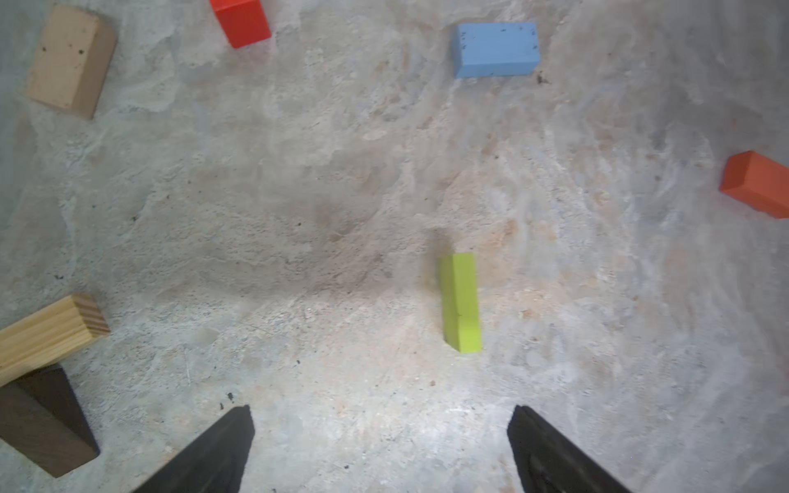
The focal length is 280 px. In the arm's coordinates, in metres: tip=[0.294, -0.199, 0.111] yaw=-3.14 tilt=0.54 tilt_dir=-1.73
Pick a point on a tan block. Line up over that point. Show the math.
Tan block: at (75, 48)
Spot straight below the gripper: (363, 348)
Offset right in the picture ≈ -0.187 m
Offset up in the picture ≈ 0.185 m
Picture right, in the arm's axes = (cos(yaw), sin(yaw)) = (cos(-3.14), sin(-3.14)) = (-1.000, -0.002)
Picture up, in the arm's axes = (-sin(yaw), cos(yaw)) = (0.002, -1.000)
Move = offset right × picture right + offset up × picture up = -0.187 × (-1.000, -0.002) + 0.185 × (0.002, -1.000) = (0.187, -0.185) m
New position = tip + move = (0.294, -0.199) + (0.187, -0.185) = (0.481, -0.384) m
Distance to move = √(0.187² + (-0.185)²) = 0.263 m
Lined up before moving (within 0.02 m)? 0.263 ≥ 0.02, so no
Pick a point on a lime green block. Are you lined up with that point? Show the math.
Lime green block: at (456, 269)
Spot straight below the gripper: (363, 348)
Offset right in the picture ≈ 0.057 m
Offset up in the picture ≈ 0.052 m
Picture right, in the arm's axes = (cos(yaw), sin(yaw)) = (cos(-3.14), sin(-3.14)) = (-1.000, -0.002)
Picture up, in the arm's axes = (-sin(yaw), cos(yaw)) = (0.002, -1.000)
Move = offset right × picture right + offset up × picture up = 0.057 × (-1.000, -0.002) + 0.052 × (0.002, -1.000) = (-0.057, -0.052) m
New position = tip + move = (0.294, -0.199) + (-0.057, -0.052) = (0.237, -0.251) m
Distance to move = √((-0.057)² + (-0.052)²) = 0.077 m
Lined up (within 0.02 m)? 0.077 ≥ 0.02, so no
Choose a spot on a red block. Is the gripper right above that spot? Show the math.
Red block: at (245, 29)
Spot straight below the gripper: (363, 348)
Offset right in the picture ≈ -0.083 m
Offset up in the picture ≈ 0.206 m
Picture right, in the arm's axes = (cos(yaw), sin(yaw)) = (cos(-3.14), sin(-3.14)) = (-1.000, -0.002)
Picture up, in the arm's axes = (-sin(yaw), cos(yaw)) = (0.002, -1.000)
Move = offset right × picture right + offset up × picture up = -0.083 × (-1.000, -0.002) + 0.206 × (0.002, -1.000) = (0.083, -0.206) m
New position = tip + move = (0.294, -0.199) + (0.083, -0.206) = (0.377, -0.405) m
Distance to move = √(0.083² + (-0.206)²) = 0.222 m
Lined up (within 0.02 m)? 0.222 ≥ 0.02, so no
